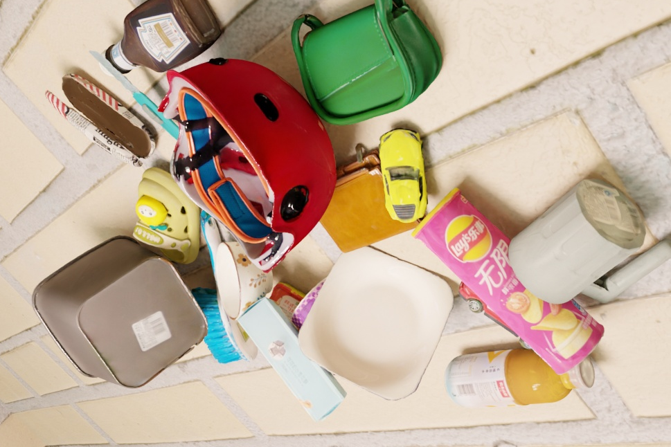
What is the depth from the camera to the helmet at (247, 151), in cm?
68.8
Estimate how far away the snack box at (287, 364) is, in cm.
85.6
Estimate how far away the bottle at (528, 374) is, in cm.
78.3
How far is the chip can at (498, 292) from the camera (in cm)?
66.9
